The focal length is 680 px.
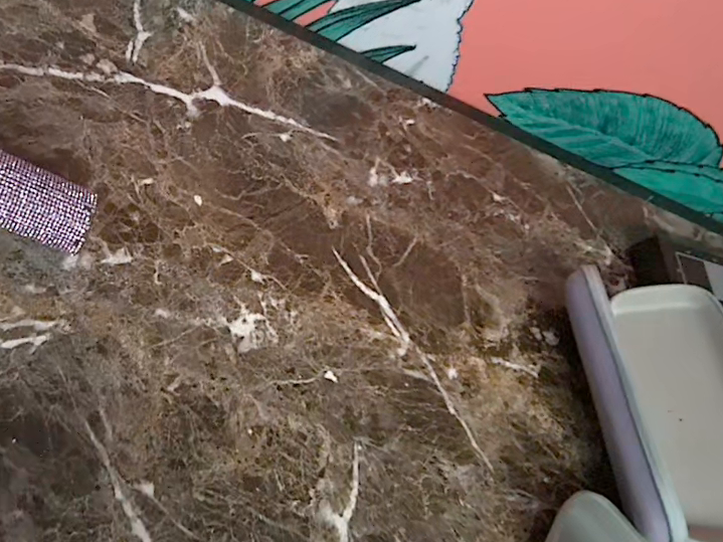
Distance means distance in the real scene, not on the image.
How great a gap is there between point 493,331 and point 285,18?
293 mm

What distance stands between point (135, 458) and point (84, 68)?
240mm

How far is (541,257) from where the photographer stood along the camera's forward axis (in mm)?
625

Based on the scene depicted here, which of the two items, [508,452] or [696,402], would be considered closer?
[508,452]

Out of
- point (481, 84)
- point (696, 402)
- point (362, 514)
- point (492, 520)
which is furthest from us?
point (481, 84)

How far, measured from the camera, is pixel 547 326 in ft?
1.96

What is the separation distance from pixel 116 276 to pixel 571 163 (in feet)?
1.56

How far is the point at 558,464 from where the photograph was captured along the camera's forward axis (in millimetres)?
551

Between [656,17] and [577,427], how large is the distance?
12.19 inches

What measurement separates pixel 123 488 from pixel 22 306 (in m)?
0.11

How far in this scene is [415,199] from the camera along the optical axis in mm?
565

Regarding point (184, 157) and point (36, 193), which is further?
point (184, 157)

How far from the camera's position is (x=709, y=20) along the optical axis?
62.7 cm

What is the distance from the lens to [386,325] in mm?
501

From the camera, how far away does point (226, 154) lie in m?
0.47

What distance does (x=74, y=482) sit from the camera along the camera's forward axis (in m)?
0.34

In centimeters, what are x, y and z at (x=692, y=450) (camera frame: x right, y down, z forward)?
(22.4, 11.9, 60.2)

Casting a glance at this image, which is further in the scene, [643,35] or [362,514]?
[643,35]

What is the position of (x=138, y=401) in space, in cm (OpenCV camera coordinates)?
(-12.6, 7.0, 37.1)

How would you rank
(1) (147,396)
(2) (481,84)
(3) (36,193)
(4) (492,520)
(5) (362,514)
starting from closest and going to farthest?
(3) (36,193), (1) (147,396), (5) (362,514), (4) (492,520), (2) (481,84)

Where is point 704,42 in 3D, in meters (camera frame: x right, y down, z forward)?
(0.262, -0.178, 0.646)

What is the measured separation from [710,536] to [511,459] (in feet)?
0.48

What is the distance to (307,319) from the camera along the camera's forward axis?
0.46 m
